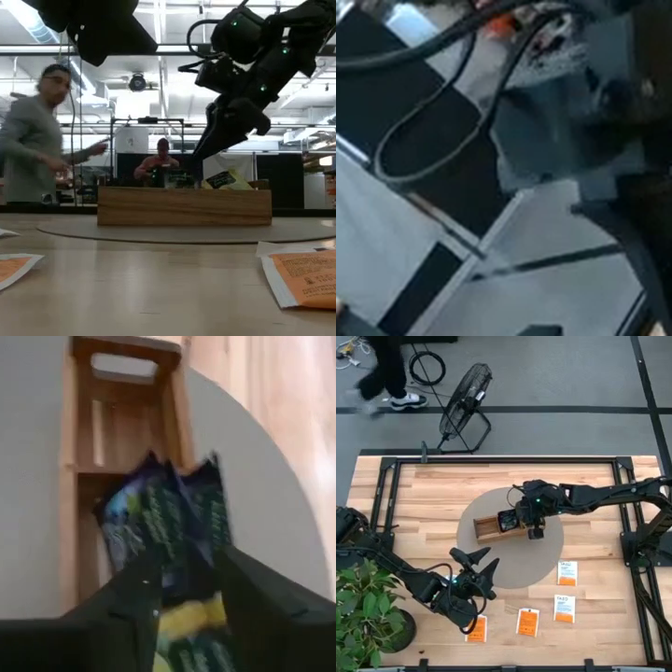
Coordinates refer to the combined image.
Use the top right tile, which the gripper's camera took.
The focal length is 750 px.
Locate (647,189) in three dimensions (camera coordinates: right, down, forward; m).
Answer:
(0.054, 0.008, 0.275)

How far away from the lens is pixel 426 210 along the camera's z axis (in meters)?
4.703

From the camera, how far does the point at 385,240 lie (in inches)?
180.87

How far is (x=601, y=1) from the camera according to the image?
26.8cm

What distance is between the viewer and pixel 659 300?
11.50 inches

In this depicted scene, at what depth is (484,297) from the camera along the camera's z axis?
173.28 inches

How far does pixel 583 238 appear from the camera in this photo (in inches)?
146.40

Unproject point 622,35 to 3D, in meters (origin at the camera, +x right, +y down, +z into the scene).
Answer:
(0.036, -0.040, 0.225)

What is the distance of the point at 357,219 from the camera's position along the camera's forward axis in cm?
458.3

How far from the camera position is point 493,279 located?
14.911 ft

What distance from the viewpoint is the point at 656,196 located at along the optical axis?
27.4cm
